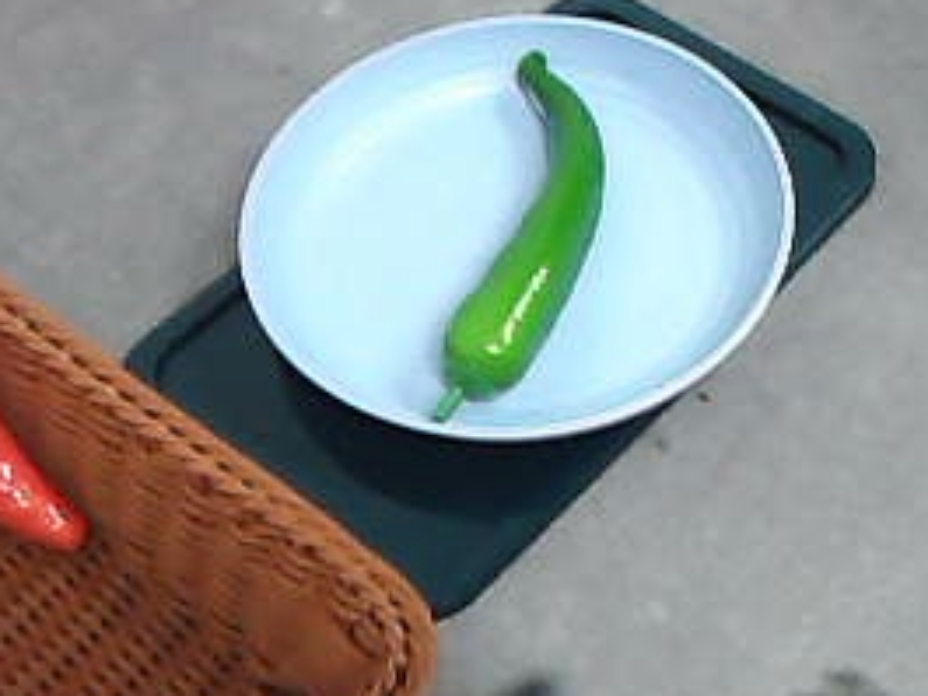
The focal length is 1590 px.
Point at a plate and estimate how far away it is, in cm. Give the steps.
Location: (393, 187)
Edges: (243, 227), (789, 227)
Size in the image = 789 - 243 = 546 px
True size: about 20.0 cm
Distance from the camera = focal length * true size / size in the image = 1590 * 20.0 / 546 = 58.2 cm
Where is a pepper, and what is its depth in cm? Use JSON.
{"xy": [495, 337], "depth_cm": 55.0}
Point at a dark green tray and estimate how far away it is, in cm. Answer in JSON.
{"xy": [446, 508], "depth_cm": 53.6}
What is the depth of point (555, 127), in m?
0.613
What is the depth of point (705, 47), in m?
0.657
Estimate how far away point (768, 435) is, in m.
0.555
